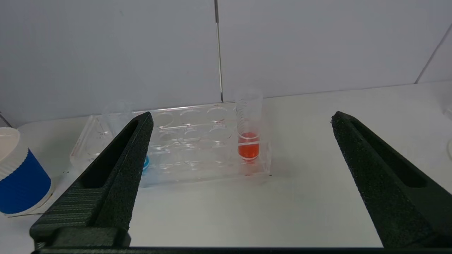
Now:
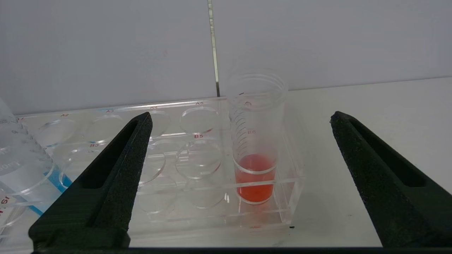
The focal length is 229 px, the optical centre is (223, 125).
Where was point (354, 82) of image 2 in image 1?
[315, 91]
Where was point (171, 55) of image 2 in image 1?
[191, 75]
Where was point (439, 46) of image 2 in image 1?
[367, 67]
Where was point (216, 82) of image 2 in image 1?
[221, 92]
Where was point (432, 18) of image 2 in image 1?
[358, 50]
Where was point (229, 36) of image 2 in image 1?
[230, 62]
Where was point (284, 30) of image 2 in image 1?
[265, 58]
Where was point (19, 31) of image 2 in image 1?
[95, 61]
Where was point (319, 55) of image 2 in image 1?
[289, 73]
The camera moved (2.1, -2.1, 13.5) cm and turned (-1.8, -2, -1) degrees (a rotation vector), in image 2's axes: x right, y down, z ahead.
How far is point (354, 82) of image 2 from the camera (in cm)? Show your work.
Match in image 1: (315, 91)
Lens distortion: small
With the camera's turn undone = (315, 91) rotated by (1.8, 2, 1) degrees = (326, 85)
Parallax in x = 326 - 354 = -28 px
Pixels from centre = 326 - 223 = 103 px
Depth = (focal length × move right - pixels from centre × move ahead) / parallax = (229 × 2.1 - 103 × 13.5) / (-28) = (480.9 - 1390.5) / (-28) = -909.6 / (-28) = 32.5 cm
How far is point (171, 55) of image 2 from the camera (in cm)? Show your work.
Match in image 1: (191, 75)
Lens distortion: small
With the camera's turn undone = (191, 75) rotated by (1.8, 2, 1) degrees = (200, 67)
Parallax in x = 200 - 171 = 29 px
Pixels from centre = 200 - 223 = -23 px
Depth = (focal length × move right - pixels from centre × move ahead) / parallax = (229 × 2.1 - (-23) × 13.5) / 29 = (480.9 - (-310.5)) / 29 = 791.4 / 29 = 27.3 cm
